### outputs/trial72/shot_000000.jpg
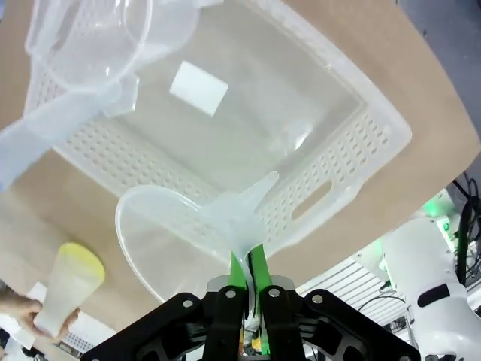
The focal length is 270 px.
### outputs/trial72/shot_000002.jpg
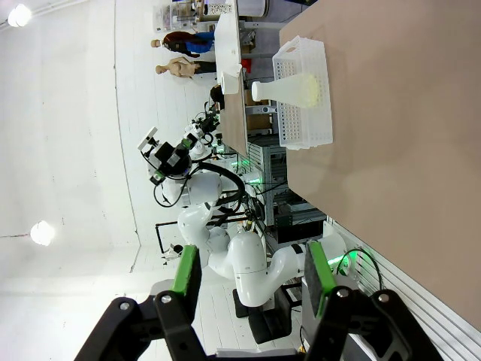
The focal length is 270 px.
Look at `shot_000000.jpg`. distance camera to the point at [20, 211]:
40.9 centimetres
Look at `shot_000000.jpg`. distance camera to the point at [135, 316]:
54.9 centimetres
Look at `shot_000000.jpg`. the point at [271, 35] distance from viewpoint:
21.8 centimetres
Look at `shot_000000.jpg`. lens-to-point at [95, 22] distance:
21.0 centimetres
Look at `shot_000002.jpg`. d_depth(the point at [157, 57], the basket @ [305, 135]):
342.7 centimetres
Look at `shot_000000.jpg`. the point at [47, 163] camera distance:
33.3 centimetres
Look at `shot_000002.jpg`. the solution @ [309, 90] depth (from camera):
64.8 centimetres
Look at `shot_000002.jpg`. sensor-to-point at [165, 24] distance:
389.3 centimetres
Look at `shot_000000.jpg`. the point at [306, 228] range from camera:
23.1 centimetres
